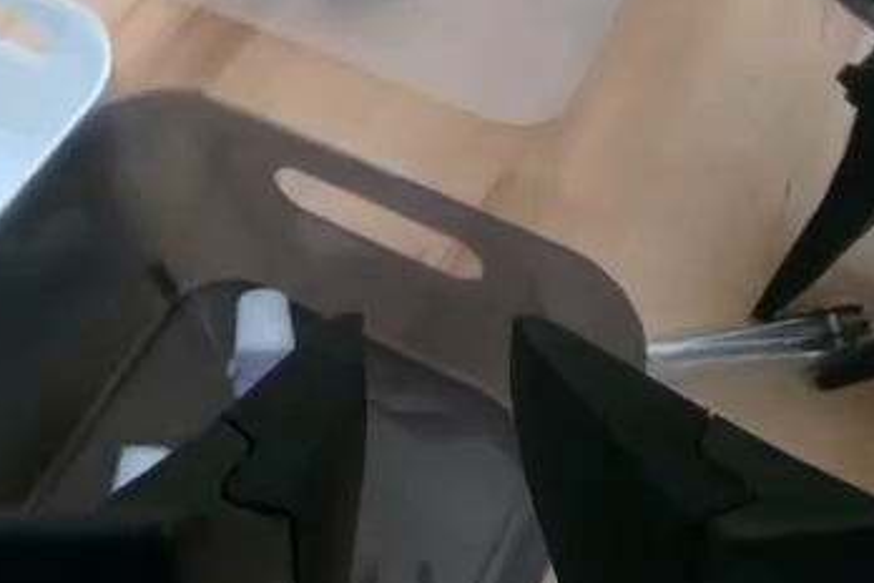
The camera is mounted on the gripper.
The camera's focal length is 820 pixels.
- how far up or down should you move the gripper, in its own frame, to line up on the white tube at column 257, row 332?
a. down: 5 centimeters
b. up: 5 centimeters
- a
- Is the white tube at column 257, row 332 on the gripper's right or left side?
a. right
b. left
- b
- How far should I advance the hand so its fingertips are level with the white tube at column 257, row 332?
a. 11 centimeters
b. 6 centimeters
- a
